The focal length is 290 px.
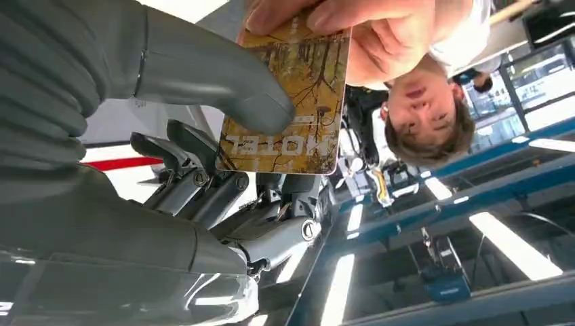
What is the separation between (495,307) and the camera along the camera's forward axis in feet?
6.224

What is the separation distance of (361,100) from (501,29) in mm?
1427

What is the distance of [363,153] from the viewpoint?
201.6 cm

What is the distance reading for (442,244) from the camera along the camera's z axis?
2.031 metres

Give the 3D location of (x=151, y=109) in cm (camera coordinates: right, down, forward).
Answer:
(-68.6, -27.9, 146.9)

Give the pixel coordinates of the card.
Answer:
[312,98]

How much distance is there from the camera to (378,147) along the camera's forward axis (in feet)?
6.400

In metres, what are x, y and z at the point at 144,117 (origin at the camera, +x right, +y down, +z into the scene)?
(-0.735, -0.245, 1.492)

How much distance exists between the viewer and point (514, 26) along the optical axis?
229.5 cm

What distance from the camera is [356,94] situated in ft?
6.530

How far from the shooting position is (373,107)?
1938mm

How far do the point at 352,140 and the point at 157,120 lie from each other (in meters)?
1.245

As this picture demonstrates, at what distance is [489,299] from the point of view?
6.240 ft
